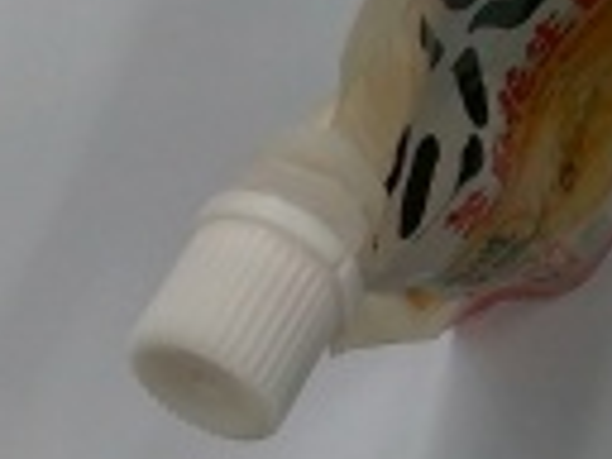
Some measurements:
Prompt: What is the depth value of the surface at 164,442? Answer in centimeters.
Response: ~23.9 cm

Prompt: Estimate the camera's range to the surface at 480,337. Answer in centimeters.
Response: ~24.5 cm

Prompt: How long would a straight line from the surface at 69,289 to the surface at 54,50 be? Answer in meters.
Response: ~0.078 m

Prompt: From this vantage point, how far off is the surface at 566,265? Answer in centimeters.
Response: ~22.1 cm

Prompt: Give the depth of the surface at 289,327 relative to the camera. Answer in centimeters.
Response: ~10.6 cm

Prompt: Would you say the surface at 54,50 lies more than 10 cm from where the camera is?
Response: Yes

